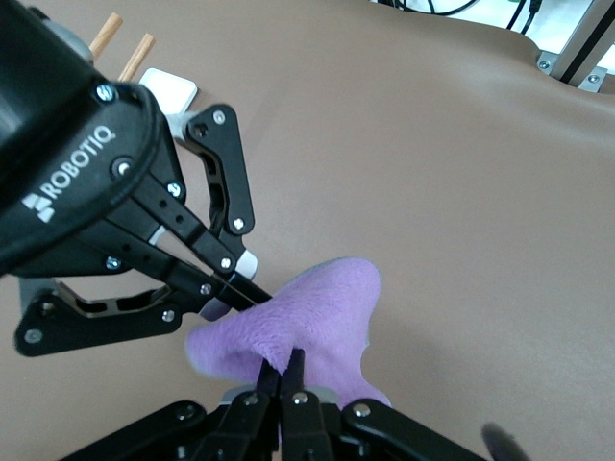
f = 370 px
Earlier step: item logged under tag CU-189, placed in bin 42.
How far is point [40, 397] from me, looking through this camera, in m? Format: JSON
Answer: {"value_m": 0.516}
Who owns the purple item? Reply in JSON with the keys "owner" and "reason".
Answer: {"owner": null, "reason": "The photo doesn't show who owns it, so I can't tell."}
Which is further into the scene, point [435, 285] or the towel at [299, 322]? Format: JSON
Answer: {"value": "point [435, 285]"}
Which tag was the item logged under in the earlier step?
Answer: CU-189
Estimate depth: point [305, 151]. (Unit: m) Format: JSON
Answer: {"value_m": 0.532}
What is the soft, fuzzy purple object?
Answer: a piece of cloth
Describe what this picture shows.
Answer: Two black robot grippers are holding a soft purple cloth above a tan surface, with two wooden sticks and some cables in the background.
